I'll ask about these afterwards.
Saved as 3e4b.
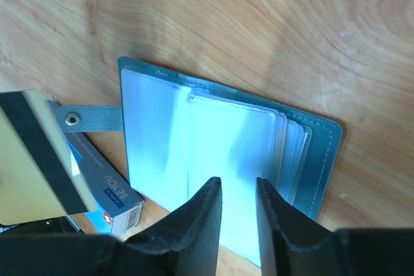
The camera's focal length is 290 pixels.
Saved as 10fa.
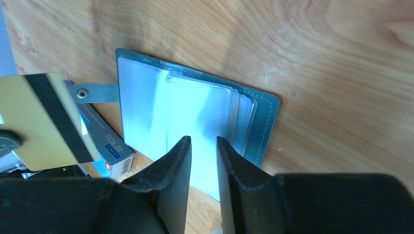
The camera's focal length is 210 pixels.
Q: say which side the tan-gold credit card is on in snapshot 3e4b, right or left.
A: left
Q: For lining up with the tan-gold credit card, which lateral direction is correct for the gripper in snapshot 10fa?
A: left
